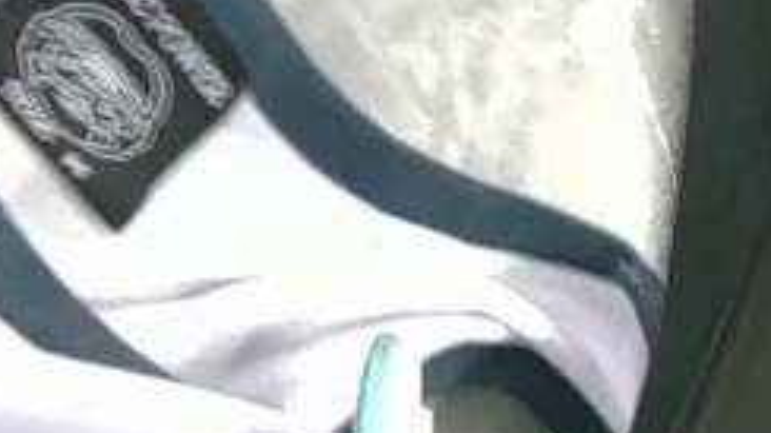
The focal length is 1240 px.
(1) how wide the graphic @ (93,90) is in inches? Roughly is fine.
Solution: Around 1 inch.
